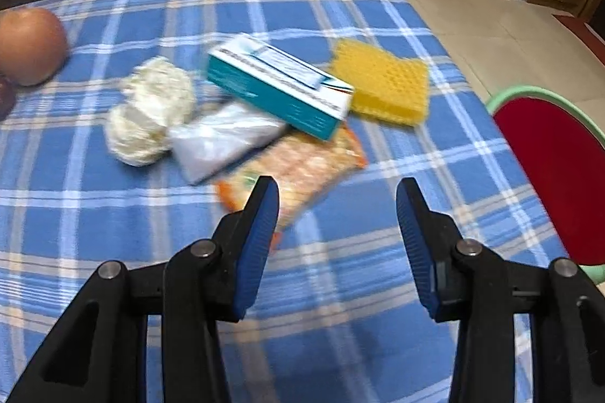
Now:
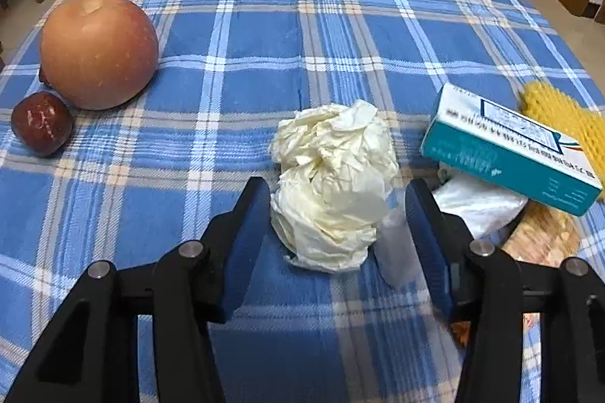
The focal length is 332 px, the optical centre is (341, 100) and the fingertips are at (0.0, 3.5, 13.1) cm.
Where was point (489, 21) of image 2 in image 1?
out of view
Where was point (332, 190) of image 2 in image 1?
[127, 110]
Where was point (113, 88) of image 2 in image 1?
[37, 69]
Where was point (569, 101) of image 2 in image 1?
[383, 52]
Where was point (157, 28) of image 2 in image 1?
[70, 28]
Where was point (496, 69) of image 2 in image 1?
[320, 32]
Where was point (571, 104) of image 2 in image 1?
[384, 54]
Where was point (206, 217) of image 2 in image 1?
[86, 141]
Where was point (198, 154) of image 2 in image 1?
[86, 104]
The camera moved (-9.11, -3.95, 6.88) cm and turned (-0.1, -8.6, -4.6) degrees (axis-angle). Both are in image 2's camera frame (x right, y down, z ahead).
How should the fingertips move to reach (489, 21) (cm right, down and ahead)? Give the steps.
Match in image 1: out of view, so can't triangulate
Estimated depth ≈ 28.7 cm
Right of the camera ≈ 14.0 cm
Down from the camera ≈ -7.6 cm
From the fingertips = (right, down, depth) - fingertips = (14.0, -7.6, 28.7) - (0.0, 3.5, 13.1) = (14.0, -11.1, 15.6) cm
Is that point where the fingertips would close? no
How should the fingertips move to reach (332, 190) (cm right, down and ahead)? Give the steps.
Match in image 1: (127, 110)
Lens distortion: too large to triangulate
Estimated depth ≈ 11.4 cm
Right of the camera = (x - centre x) * depth / focal length = (332 - 341) * 11.4 / 332 = -0.3 cm
Down from the camera = (y - centre y) * depth / focal length = (190 - 100) * 11.4 / 332 = 3.1 cm
From the fingertips = (right, down, depth) - fingertips = (-0.3, 3.1, 11.4) - (0.0, 3.5, 13.1) = (-0.3, -0.4, -1.7) cm
Is that point where the fingertips would close? yes
